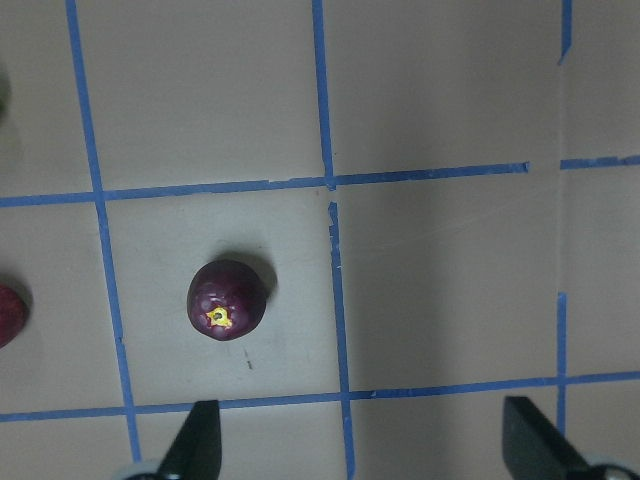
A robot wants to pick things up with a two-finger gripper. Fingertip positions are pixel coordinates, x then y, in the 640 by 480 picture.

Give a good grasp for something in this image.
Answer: [[188, 273], [266, 324]]

